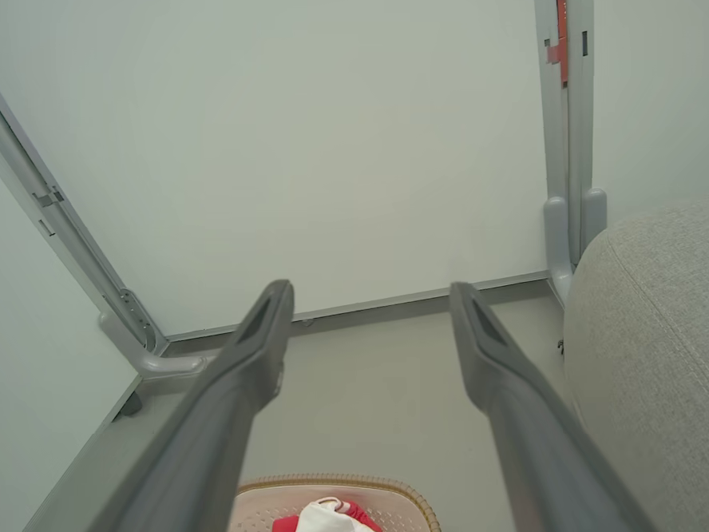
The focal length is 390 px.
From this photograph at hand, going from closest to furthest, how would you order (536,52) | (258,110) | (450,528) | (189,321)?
(450,528)
(536,52)
(258,110)
(189,321)

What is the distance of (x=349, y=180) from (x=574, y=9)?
436 mm

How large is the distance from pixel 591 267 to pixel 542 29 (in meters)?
0.394

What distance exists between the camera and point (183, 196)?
78.6 cm

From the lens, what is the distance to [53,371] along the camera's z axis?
70.1 centimetres

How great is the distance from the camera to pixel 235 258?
2.783 ft

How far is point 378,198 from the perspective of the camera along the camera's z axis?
2.430 ft

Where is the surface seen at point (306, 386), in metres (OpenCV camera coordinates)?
(-0.100, 0.250, 0.817)

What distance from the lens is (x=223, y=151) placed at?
0.728 m

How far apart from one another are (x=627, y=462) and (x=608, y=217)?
521 mm

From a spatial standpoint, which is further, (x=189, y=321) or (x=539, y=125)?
(x=189, y=321)

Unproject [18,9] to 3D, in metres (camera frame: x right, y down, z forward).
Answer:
(-0.572, -0.437, 0.631)

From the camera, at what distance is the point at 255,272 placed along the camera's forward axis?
0.863 meters

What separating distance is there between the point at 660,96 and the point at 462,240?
1.276 ft

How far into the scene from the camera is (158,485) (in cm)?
5.8

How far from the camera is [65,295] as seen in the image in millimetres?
745

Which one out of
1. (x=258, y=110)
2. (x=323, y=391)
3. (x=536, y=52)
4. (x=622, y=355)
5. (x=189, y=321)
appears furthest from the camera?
(x=189, y=321)

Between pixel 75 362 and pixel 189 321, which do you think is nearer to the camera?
pixel 75 362

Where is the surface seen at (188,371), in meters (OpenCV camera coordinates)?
(-0.361, 0.232, 0.857)

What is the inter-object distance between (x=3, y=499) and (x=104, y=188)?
56.4 cm

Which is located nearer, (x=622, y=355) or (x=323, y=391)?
(x=622, y=355)

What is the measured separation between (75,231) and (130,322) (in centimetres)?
23.4

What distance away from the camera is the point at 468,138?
2.188 feet
